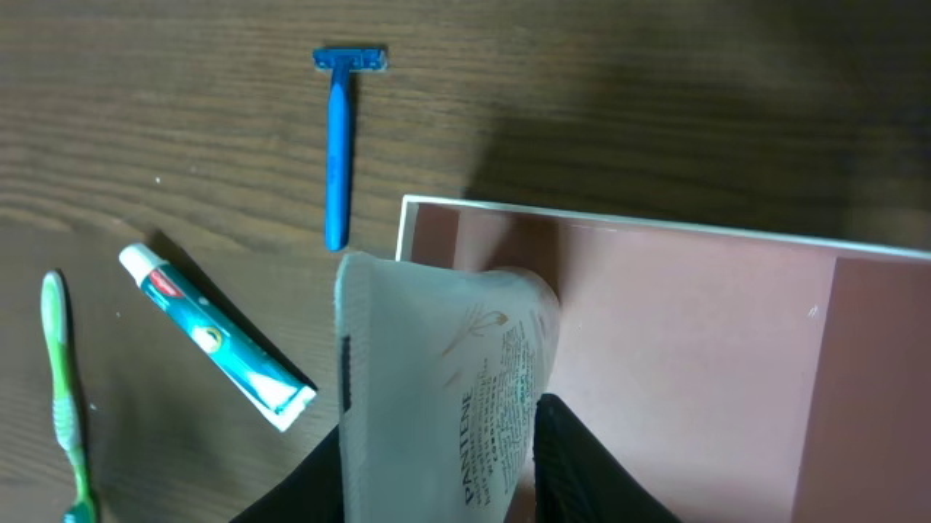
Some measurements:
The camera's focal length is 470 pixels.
Question: From the camera's view, is it untrue that the toothpaste tube located at <280, 394> is not to the left of the green toothbrush located at <63, 408>?
Answer: no

Question: Sweeping the green toothbrush located at <63, 408> closer to the toothpaste tube located at <280, 394>: fingers go on which side of the green toothbrush located at <63, 408>, right or left, in the camera view?
Answer: left

